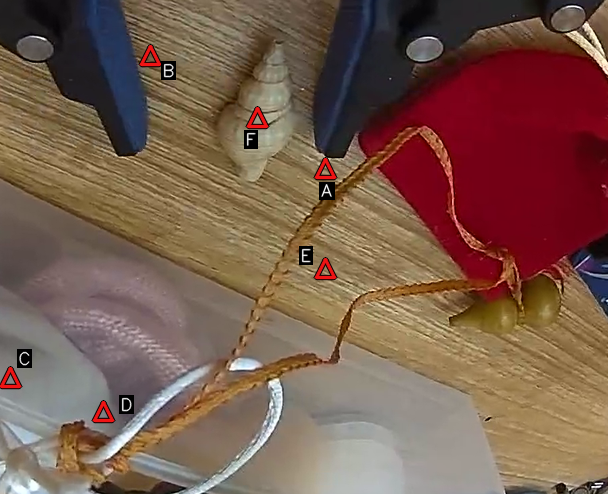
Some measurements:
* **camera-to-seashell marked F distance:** 4.5 inches
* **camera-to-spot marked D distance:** 3.7 inches
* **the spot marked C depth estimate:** 3.3 inches
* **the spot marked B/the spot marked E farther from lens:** the spot marked E
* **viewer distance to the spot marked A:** 5.5 inches
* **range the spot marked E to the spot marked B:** 3.3 inches
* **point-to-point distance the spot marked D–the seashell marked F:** 3.0 inches
